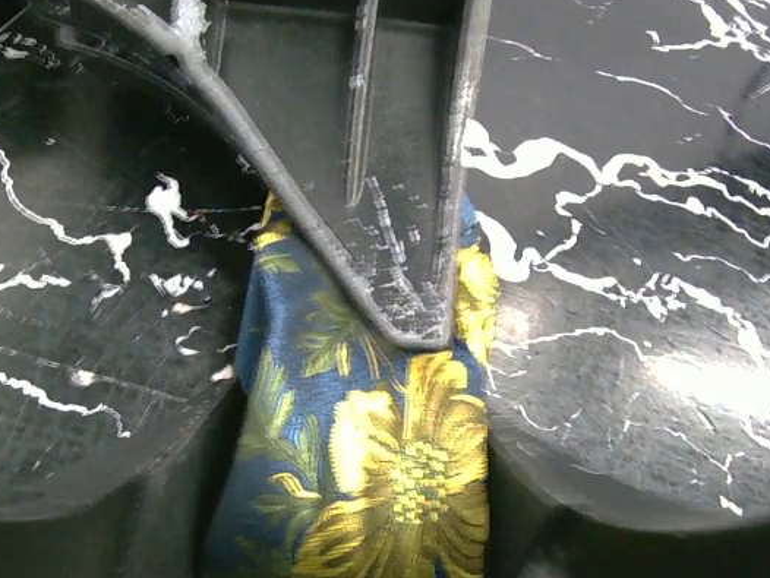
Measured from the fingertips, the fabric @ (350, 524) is 2in away.
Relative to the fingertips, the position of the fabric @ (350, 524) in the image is lower.
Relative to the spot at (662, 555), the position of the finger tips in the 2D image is higher.
